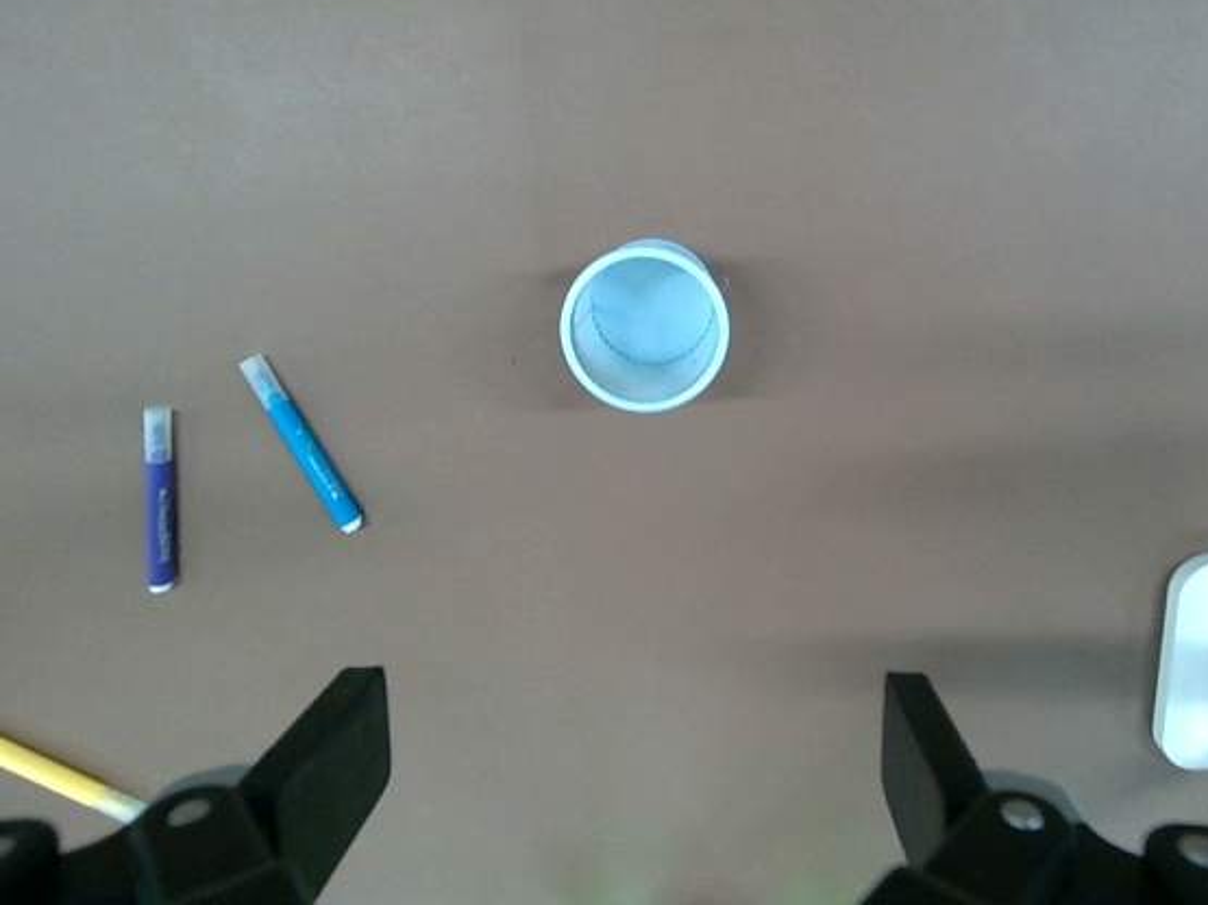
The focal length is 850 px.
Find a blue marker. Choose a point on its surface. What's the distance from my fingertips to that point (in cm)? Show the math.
Where the fingertips would meet: at (646, 692), depth ≈ 16.4 cm
Blue marker: at (297, 436), depth ≈ 55.6 cm
Ahead = object depth − fingertip depth = 55.6 − 16.4 = 39.2 cm
Right of the fingertips ≈ -25.7 cm
Down from the fingertips ≈ -2.7 cm
Distance = √(ahead² + right² + down²) = √(39.2² + (-25.7)² + (-2.7)²) = 47.0 cm
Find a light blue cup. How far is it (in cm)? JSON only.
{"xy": [645, 318], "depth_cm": 53.8}
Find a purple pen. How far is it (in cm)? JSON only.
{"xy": [162, 514], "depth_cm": 56.8}
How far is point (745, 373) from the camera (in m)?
0.554
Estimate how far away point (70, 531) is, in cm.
58.1
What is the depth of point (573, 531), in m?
0.581
